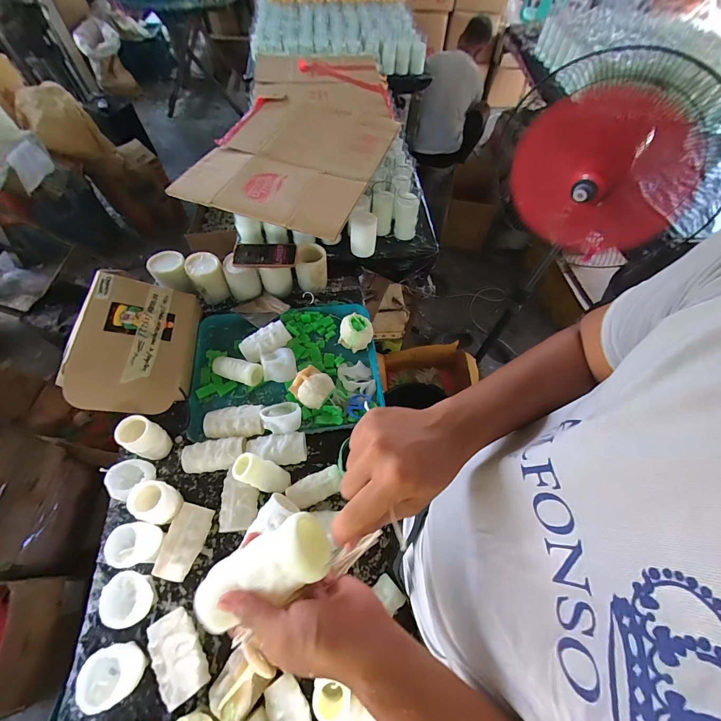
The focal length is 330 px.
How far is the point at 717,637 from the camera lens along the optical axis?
0.154 meters

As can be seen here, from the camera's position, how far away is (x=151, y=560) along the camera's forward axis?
1.918 ft

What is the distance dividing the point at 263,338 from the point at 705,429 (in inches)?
29.14

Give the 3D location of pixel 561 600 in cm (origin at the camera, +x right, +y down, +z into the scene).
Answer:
(13.9, 16.6, 23.1)

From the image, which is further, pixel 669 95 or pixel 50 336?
pixel 669 95

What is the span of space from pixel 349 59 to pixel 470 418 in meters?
1.673

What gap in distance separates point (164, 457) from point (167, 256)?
478mm

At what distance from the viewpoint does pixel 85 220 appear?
170.9cm

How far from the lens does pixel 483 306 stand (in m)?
1.783

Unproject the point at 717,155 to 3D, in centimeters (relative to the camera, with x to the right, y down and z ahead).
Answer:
(173.5, -99.6, 161.9)

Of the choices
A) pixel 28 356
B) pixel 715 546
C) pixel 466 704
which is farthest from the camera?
pixel 28 356

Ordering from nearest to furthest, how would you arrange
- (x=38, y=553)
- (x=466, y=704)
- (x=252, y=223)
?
(x=466, y=704)
(x=252, y=223)
(x=38, y=553)

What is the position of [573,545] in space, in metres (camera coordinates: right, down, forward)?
(0.147, 0.128, 0.231)

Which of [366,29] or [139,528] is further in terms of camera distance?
[366,29]

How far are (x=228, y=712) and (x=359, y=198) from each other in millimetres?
1046

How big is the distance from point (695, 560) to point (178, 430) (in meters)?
0.797

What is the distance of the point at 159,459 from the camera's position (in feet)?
2.283

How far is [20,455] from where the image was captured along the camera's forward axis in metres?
0.994

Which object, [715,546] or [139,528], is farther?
[139,528]

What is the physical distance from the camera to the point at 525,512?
10.54 inches

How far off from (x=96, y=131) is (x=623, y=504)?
2123 mm

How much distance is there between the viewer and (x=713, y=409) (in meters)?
0.175

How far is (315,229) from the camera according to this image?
2.559 feet
